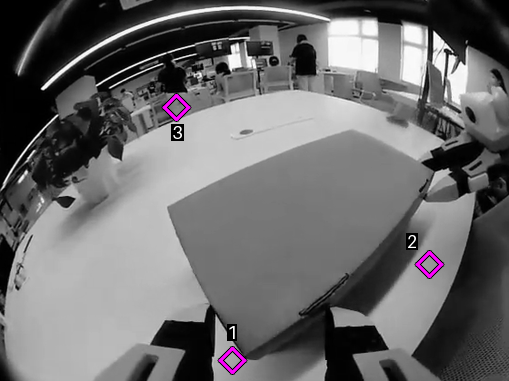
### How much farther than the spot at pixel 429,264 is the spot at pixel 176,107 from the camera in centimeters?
approx. 223 cm

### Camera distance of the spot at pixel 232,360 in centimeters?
approx. 13 cm

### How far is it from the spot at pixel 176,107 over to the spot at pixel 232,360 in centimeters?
approx. 286 cm

